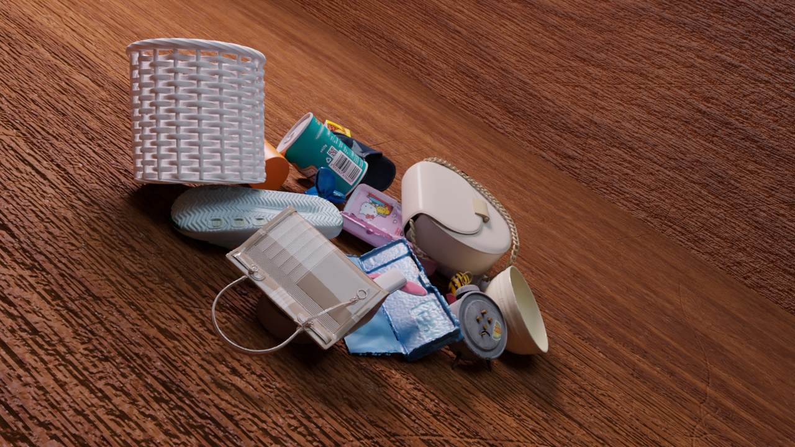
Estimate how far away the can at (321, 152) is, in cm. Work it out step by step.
Opposite edges: (290, 129), (355, 187)
Physical size ≈ 16.6 cm
Size in the image = √((355 - 290)² + (187 - 129)²) = 87 px
Focal length ≈ 570 px
Distance from the camera = focal length × physical size / size in the image = 570 × 16.6 / 87 = 108.8 cm
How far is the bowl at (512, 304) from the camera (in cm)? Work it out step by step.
Opposite edges: (503, 270), (535, 354)
Physical size ≈ 14.9 cm
Size in the image = √((535 - 503)² + (354 - 270)²) = 90 px
Distance from the camera = focal length × physical size / size in the image = 570 × 14.9 / 90 = 94.4 cm
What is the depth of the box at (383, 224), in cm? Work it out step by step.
Opposite edges: (341, 212), (435, 262)
Physical size ≈ 19.4 cm
Size in the image = √((435 - 341)² + (262 - 212)²) = 106 px
Distance from the camera = focal length × physical size / size in the image = 570 × 19.4 / 106 = 104.3 cm
